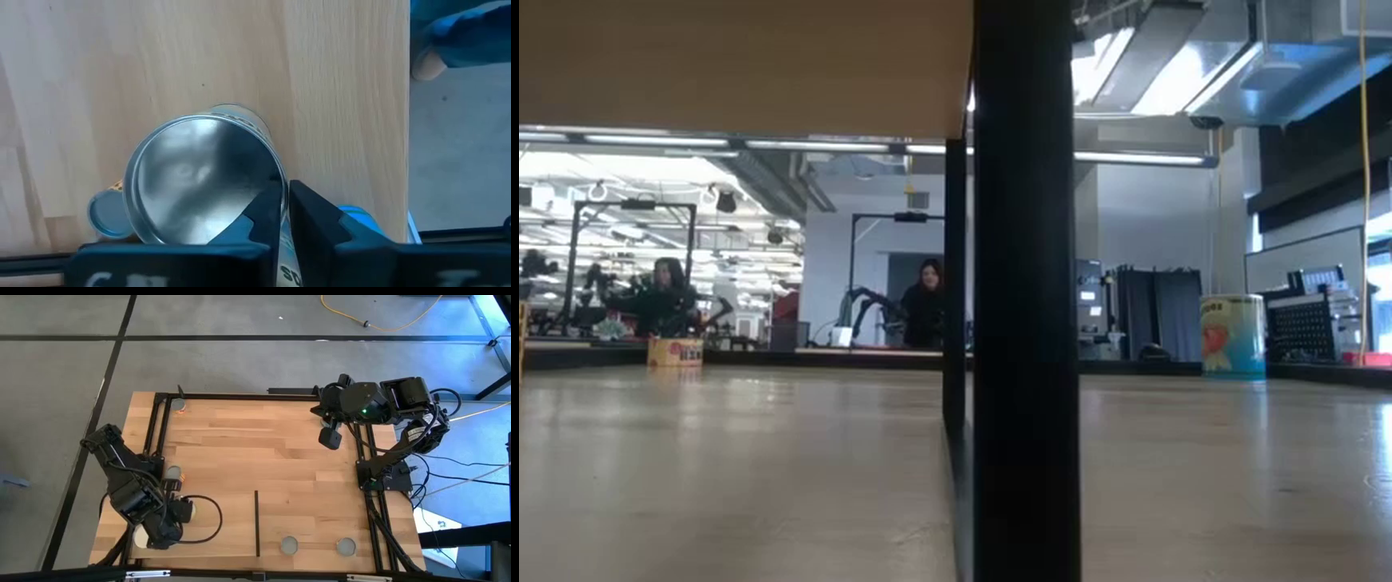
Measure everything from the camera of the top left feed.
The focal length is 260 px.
Expressed in the hand's own frame, the displacement to the can at (199, 191) is 4 cm to the left, 1 cm down and 1 cm forward.
